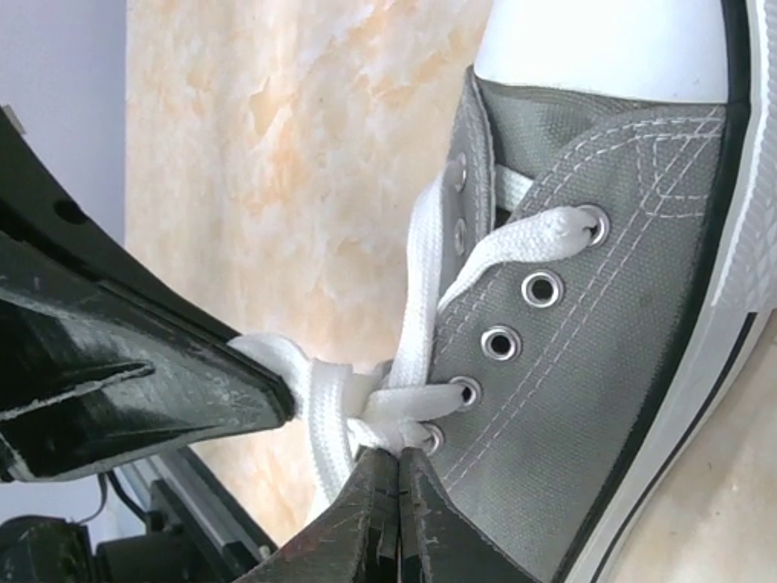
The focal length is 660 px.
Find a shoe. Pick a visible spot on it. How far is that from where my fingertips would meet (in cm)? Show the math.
Where the fingertips would meet: pixel (397, 463), depth: about 14.9 cm
Shoe: pixel (615, 205), depth: about 13.6 cm
Forward = object depth - fingertip depth = 13.6 - 14.9 = -1.3 cm
Right of the fingertips: about 4.5 cm
Down from the fingertips: about -5.5 cm
Distance = sqrt(forward^2 + right^2 + down^2) = sqrt((-1.3)^2 + 4.5^2 + (-5.5)^2) = 7.2 cm
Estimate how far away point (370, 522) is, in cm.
9.8
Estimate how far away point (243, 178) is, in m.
0.397
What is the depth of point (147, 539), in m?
0.482
